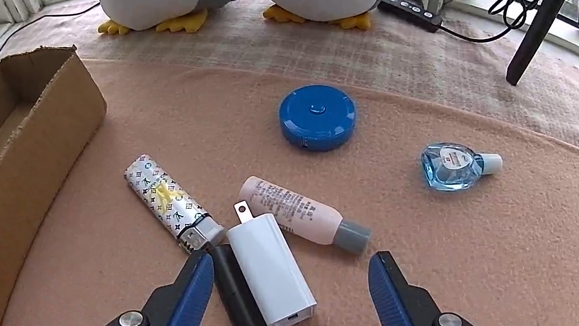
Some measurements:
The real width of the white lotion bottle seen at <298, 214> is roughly 1.9 cm.
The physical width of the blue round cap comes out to 4.8 cm.
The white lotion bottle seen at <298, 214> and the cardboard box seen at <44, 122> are 17.6 cm apart.
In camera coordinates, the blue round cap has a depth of 20.3 cm.
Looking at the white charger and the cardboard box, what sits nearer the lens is the white charger.
